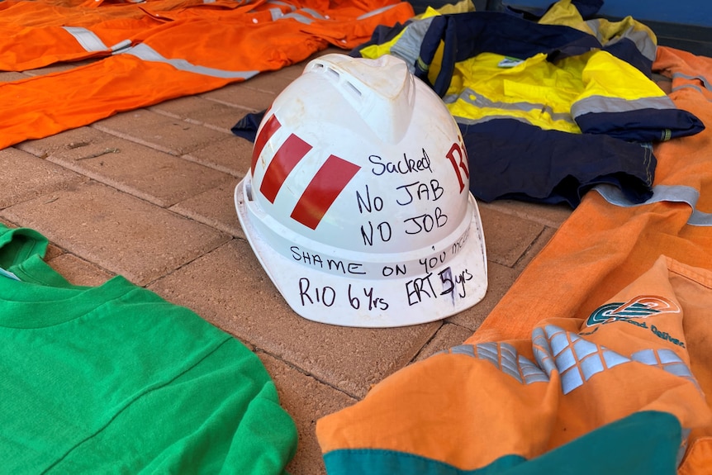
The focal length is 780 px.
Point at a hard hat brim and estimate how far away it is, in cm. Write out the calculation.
Position in the image: (373, 292)
Opposite edges: (267, 273), (485, 292)
Size in the image = sqrt((485 - 267)^2 + (292 - 273)^2) = 219 px
Real size: about 19.7 cm
Distance from the camera = focal length * real size / size in the image = 780 * 19.7 / 219 = 70.2 cm
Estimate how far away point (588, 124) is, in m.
0.962
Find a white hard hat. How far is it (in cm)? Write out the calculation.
Position in the image: (363, 197)
Opposite edges: (311, 61), (410, 324)
Size in the image = sqrt((410 - 311)^2 + (324 - 61)^2) = 281 px
Real size: about 24.8 cm
Distance from the camera = focal length * real size / size in the image = 780 * 24.8 / 281 = 68.8 cm
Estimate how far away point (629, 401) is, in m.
0.534
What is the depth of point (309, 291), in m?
0.696
